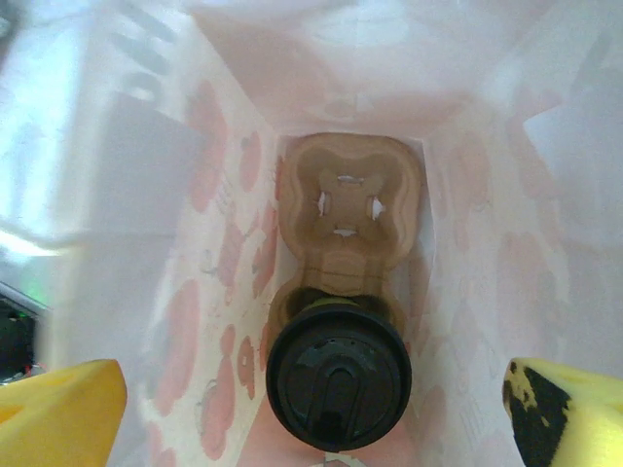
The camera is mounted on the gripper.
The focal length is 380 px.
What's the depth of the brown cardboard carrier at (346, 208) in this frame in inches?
13.2
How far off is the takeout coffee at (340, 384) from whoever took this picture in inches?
8.6
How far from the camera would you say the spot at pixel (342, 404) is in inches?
8.6
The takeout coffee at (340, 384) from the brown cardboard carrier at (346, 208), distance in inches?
6.3
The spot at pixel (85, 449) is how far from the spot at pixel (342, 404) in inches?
6.4
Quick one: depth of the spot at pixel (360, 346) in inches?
8.6
